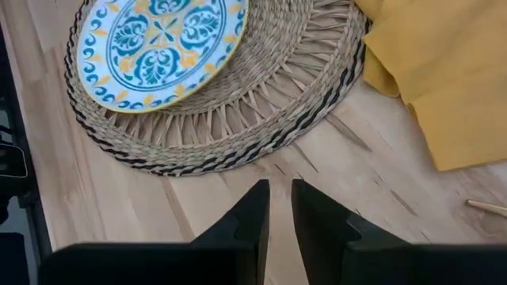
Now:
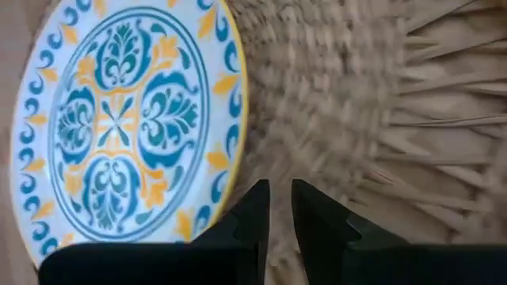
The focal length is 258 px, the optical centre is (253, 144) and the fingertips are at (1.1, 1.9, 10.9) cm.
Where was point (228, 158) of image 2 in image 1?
[234, 40]
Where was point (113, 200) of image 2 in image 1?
[159, 69]
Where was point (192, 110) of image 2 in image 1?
[215, 21]
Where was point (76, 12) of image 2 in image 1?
out of view
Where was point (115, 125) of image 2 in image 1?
[163, 32]
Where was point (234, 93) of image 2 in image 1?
[240, 12]
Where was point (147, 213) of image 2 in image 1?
[182, 68]
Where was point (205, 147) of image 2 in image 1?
[221, 38]
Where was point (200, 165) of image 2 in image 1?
[218, 43]
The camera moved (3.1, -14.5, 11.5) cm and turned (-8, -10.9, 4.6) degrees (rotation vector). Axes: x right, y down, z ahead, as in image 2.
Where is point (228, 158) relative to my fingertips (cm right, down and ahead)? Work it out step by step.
In image 1: (234, 40)
Lens distortion: small
With the camera's turn undone = (234, 40) rotated by (8, 10.9, -4.6) degrees = (273, -5)
Disparity in y = -5 - 158 = -163 px
Pixels from centre = -5 - 144 = -149 px
Depth = (focal length × move down - pixels from centre × move ahead) / disparity = (258 × (-14.5) - (-149) × 11.5) / (-163) = (-3741 - (-1713.5)) / (-163) = -2027.5 / (-163) = 12.4 cm
Right of the camera = (x - centre x) × depth / focal length = (228 - 253) × 12.4 / 258 = -1.2 cm
Down from the camera = (y - centre y) × depth / focal length = (158 - 144) × 12.4 / 258 = 0.7 cm
Offset = (right, down, depth) - fingertips = (-1.2, 0.7, 12.4) - (1.1, 1.9, 10.9) = (-2.3, -1.2, 1.5) cm
Would closing now pinch that exact spot? no
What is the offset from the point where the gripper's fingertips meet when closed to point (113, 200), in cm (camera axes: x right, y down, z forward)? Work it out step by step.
In image 1: (159, 69)
Lens distortion: small
With the camera's turn undone = (159, 69) rotated by (8, 10.9, -4.6) degrees = (201, 39)
Disparity in y = 39 - 200 = -161 px
Pixels from centre = 39 - 144 = -105 px
Depth = (focal length × move down - pixels from centre × move ahead) / disparity = (258 × (-14.5) - (-105) × 11.5) / (-161) = (-3741 - (-1207.5)) / (-161) = -2533.5 / (-161) = 15.7 cm
Right of the camera = (x - centre x) × depth / focal length = (113 - 253) × 15.7 / 258 = -8.5 cm
Down from the camera = (y - centre y) × depth / focal length = (200 - 144) × 15.7 / 258 = 3.4 cm
Offset = (right, down, depth) - fingertips = (-8.5, 3.4, 15.7) - (1.1, 1.9, 10.9) = (-9.6, 1.5, 4.8) cm
Would closing now pinch that exact spot? no
